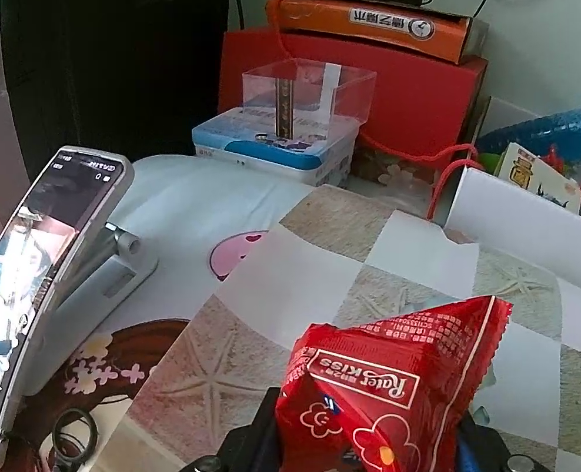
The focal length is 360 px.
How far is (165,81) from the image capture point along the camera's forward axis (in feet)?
1.27

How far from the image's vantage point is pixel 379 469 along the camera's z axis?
74 mm

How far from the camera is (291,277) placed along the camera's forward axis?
0.616ft

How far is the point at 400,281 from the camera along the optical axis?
0.19 metres

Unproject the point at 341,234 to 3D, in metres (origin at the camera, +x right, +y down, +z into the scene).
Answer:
(0.031, -0.001, 0.219)

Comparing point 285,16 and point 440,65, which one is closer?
point 440,65

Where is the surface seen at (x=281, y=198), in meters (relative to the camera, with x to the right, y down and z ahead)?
(-0.006, -0.027, 0.259)

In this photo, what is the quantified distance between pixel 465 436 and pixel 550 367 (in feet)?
0.38

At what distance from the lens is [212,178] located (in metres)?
0.28

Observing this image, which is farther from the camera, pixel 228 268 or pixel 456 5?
pixel 456 5

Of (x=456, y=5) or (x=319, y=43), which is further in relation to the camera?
(x=456, y=5)

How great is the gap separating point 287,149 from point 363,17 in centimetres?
17.9

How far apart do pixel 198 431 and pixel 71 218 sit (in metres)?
0.11

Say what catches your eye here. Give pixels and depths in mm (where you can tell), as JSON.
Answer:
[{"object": "stand", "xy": [99, 290], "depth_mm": 182}, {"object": "key ring", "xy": [66, 453]}, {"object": "red triangular snack bag", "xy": [391, 388], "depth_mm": 81}]

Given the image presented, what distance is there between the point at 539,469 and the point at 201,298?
165 millimetres

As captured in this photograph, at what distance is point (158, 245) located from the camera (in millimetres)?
217

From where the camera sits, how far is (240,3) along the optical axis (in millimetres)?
554

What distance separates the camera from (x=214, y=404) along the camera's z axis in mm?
128
